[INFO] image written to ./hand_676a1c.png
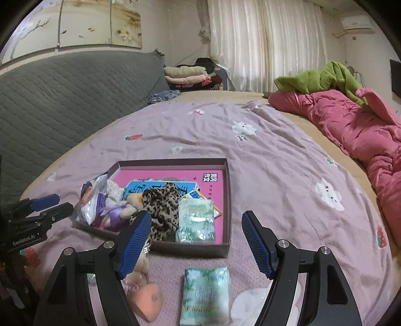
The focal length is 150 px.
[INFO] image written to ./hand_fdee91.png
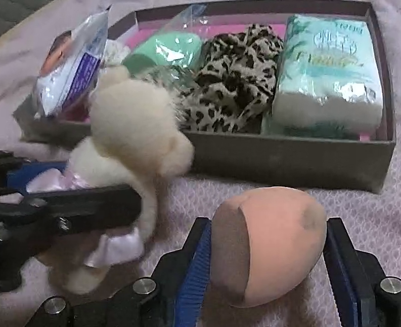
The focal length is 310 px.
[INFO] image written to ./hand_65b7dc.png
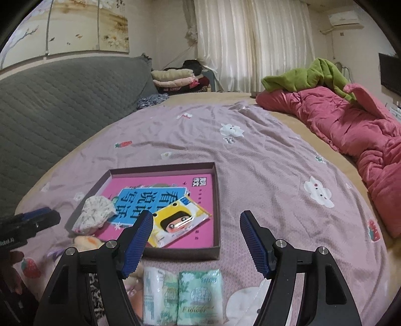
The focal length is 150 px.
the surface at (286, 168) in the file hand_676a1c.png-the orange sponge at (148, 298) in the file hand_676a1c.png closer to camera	orange sponge at (148, 298) in the file hand_676a1c.png
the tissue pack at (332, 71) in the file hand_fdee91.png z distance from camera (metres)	0.135
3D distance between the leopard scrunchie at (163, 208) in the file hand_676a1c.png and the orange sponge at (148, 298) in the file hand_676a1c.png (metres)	0.122
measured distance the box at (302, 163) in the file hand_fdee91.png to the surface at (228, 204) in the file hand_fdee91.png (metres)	0.063
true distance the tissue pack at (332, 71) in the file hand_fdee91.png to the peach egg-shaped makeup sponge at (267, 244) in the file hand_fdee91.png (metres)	0.092
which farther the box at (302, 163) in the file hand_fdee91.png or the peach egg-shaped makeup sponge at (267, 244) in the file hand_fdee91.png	box
